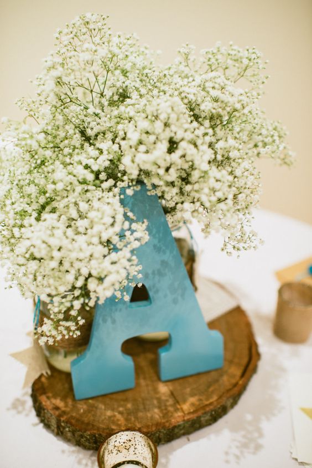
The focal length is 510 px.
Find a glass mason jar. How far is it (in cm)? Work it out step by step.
Location: (69, 344)
Endpoints: (56, 367), (82, 307)
Apparent size = √((82 - 56)² + (367 - 307)²) = 65 px
True size ≈ 8.6 cm
Depth = focal length · true size / apparent size = 510 · 8.6 / 65 = 67.5 cm
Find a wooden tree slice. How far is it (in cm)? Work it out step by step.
Location: (152, 393)
Endpoints: (45, 423), (257, 362)
Apparent size = √((257 - 45)² + (423 - 362)²) = 221 px
True size ≈ 28.7 cm
Depth = focal length · true size / apparent size = 510 · 28.7 / 221 = 66.2 cm
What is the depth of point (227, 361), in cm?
72.3
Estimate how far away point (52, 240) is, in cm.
50.5
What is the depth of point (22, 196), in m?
0.575
